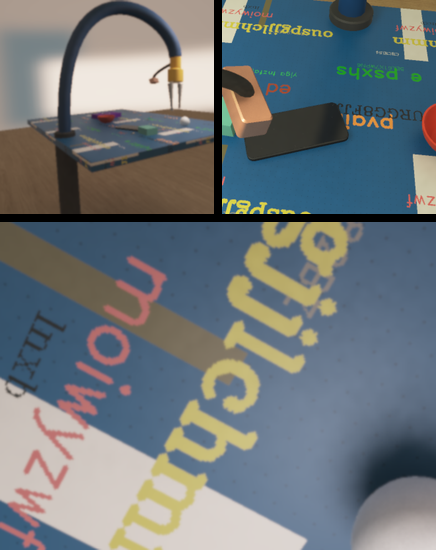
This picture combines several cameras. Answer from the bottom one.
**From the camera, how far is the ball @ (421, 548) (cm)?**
18.3 centimetres

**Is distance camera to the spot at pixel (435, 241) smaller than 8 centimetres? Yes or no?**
No

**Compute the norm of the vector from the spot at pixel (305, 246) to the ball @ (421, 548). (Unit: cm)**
9.4 centimetres

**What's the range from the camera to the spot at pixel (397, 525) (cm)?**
18.8 centimetres

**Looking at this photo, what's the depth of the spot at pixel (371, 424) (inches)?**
8.4 inches

